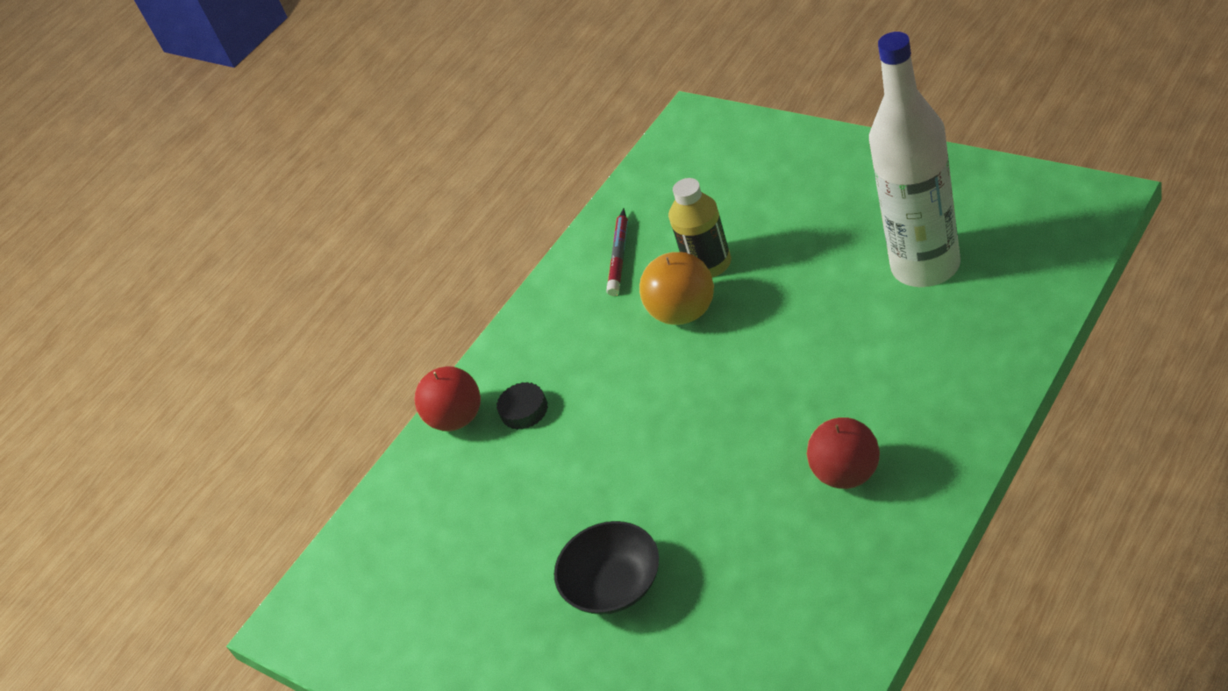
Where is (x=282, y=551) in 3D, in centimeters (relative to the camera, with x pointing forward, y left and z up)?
(265.4, 59.8, -37.2)

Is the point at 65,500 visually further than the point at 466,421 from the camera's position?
Yes

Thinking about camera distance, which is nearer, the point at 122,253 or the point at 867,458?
the point at 867,458

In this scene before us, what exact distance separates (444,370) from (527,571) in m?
0.259

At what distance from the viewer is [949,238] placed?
1562mm

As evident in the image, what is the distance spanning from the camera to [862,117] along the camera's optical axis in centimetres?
306.3

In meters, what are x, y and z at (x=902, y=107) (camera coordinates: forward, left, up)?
(1.448, -0.284, 0.235)

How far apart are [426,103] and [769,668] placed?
7.919ft

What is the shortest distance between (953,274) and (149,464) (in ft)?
6.082

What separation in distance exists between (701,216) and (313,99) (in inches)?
87.55

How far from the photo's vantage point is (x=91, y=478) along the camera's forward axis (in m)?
2.913

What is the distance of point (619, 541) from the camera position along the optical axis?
145.4 centimetres

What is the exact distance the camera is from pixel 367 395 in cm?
287.4

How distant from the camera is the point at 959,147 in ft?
5.695

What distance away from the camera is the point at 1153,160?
276.3cm

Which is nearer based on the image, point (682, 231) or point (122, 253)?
point (682, 231)

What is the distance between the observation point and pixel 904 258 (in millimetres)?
1577
